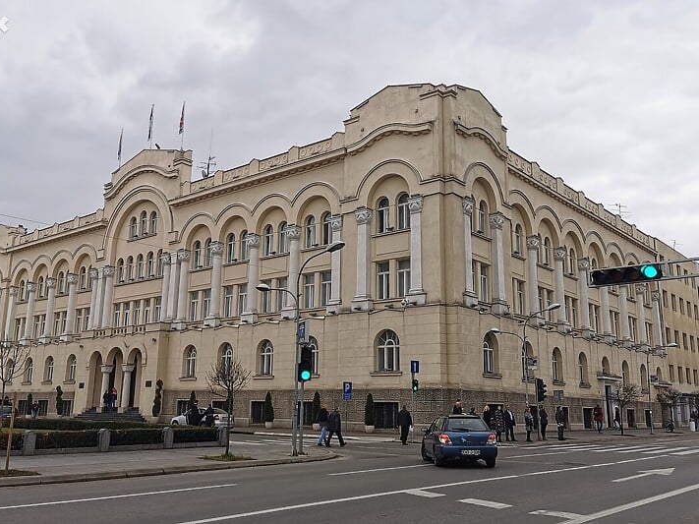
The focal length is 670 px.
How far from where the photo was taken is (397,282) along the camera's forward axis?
1496 inches

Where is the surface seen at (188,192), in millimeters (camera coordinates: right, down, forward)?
(-12224, -5292, 50847)

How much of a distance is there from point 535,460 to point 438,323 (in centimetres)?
1394

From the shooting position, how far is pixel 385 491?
1323 centimetres

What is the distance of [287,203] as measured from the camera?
1736 inches

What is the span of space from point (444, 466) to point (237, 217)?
32.0 m

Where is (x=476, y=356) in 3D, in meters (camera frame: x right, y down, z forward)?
(6.74, 5.02, 35.94)

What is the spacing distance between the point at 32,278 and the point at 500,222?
154 ft

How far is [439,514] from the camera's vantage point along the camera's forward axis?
10536mm

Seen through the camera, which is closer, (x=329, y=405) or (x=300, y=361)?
(x=300, y=361)

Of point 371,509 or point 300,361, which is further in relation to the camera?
point 300,361

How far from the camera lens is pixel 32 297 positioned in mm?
64327

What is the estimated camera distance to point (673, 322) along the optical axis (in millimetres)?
67414

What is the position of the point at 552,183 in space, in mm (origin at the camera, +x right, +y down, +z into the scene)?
(14611, -5678, 48901)

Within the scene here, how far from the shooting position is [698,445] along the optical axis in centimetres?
3045

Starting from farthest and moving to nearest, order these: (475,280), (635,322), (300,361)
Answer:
(635,322)
(475,280)
(300,361)

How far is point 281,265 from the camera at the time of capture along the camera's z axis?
144 feet

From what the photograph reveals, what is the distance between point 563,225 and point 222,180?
25022 millimetres

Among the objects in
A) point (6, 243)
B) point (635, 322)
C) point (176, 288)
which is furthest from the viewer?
point (6, 243)

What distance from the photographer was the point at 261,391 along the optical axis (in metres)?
42.3

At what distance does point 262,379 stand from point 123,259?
2008 cm

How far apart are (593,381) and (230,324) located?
84.6 ft

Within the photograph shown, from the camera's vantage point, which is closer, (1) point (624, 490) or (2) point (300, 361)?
(1) point (624, 490)
